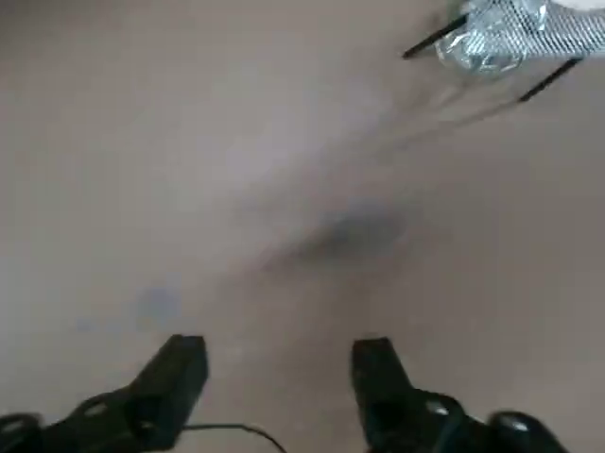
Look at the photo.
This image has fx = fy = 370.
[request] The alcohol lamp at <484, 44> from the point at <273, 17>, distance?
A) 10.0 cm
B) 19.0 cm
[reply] B) 19.0 cm
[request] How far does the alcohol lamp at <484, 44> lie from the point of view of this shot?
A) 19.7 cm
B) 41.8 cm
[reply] A) 19.7 cm
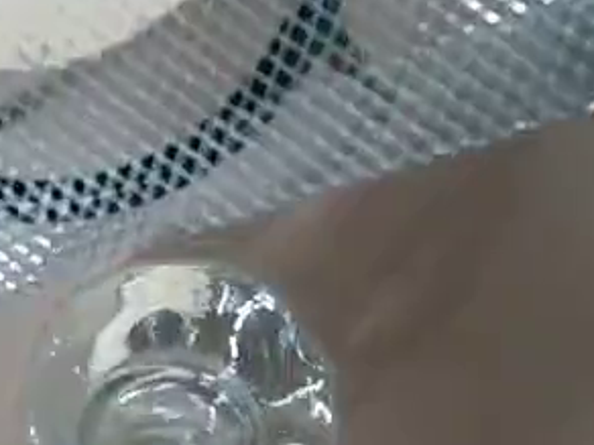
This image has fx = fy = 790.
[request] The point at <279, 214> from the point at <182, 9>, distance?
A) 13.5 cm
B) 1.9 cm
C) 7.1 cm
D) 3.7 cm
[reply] A) 13.5 cm
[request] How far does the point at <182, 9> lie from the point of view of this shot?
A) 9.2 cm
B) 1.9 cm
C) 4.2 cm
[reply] A) 9.2 cm
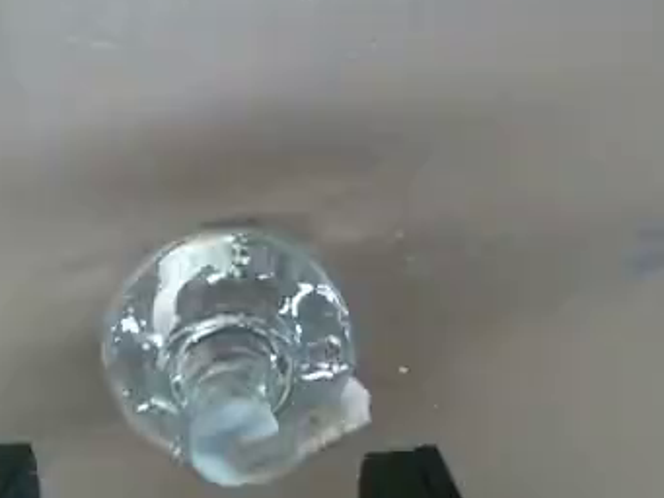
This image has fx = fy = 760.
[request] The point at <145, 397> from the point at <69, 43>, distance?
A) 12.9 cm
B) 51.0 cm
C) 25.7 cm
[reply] A) 12.9 cm
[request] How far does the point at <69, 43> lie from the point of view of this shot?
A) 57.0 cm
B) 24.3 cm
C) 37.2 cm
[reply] B) 24.3 cm
